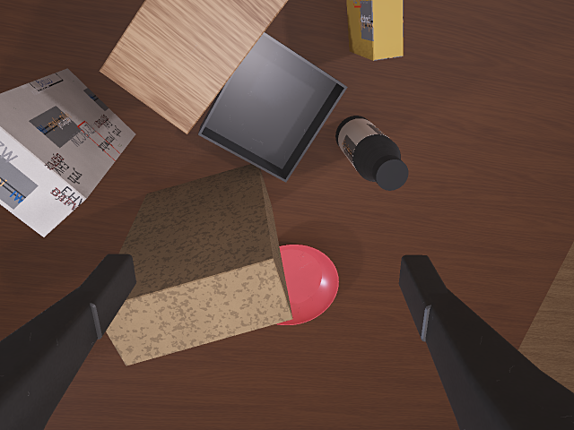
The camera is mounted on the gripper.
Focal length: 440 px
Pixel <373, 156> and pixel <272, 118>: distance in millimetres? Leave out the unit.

143

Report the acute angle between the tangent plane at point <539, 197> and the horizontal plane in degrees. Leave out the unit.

0

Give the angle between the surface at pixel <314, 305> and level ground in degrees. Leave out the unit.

44

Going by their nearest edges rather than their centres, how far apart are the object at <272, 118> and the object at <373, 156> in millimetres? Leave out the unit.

28

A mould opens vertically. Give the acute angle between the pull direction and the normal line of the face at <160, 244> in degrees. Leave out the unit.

90

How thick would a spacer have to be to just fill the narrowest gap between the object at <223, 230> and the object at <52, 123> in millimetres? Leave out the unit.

57

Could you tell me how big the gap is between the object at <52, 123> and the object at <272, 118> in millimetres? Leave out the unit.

72

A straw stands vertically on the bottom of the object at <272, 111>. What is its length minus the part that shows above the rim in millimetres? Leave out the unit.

36

